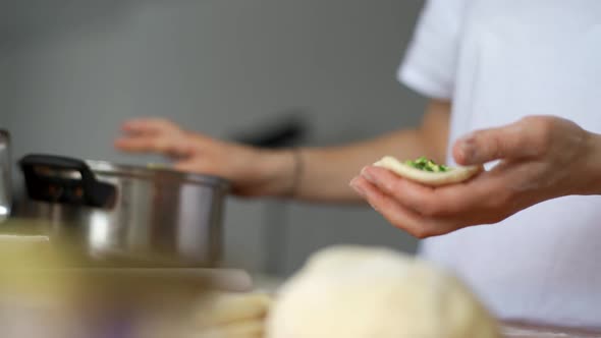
Give the depth of the dough piece at (428, 174) relative to the camera. I need it in meters.

1.03 m

In this picture, how far from the camera is the surface at (516, 11), in meters?

1.38 m

Find the distance between the stainless steel pot and the camera. I need it in meters.

1.26 m

Does the surface at (529, 70) sit beyond the 2 m mark from the camera? True or false?

false

Find the distance between the dough piece at (428, 174) and the stainless steel pot at (127, 210). I need it in meters.

0.38 m

